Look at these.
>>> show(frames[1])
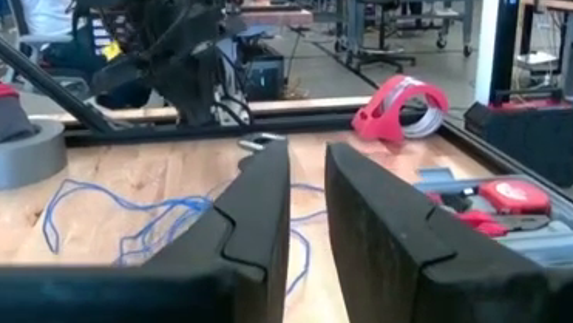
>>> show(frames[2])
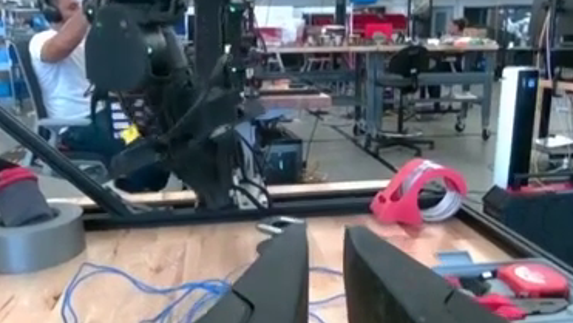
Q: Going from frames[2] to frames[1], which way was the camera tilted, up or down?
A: down
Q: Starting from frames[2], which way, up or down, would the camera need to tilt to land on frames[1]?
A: down
